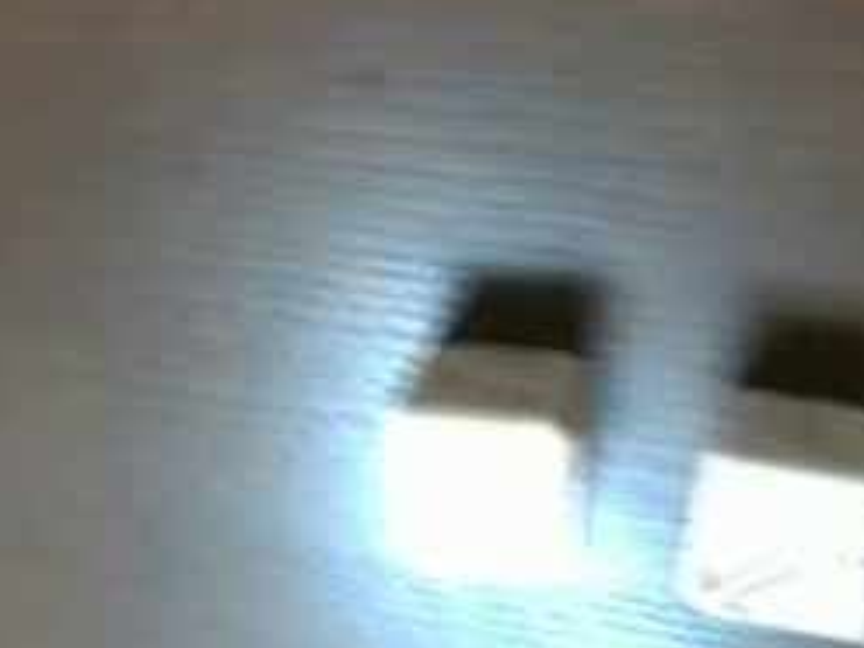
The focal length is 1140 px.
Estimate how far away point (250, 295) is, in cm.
21.8
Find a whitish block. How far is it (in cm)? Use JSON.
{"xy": [802, 534], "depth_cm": 18.6}
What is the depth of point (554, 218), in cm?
20.0
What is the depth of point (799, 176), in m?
0.190
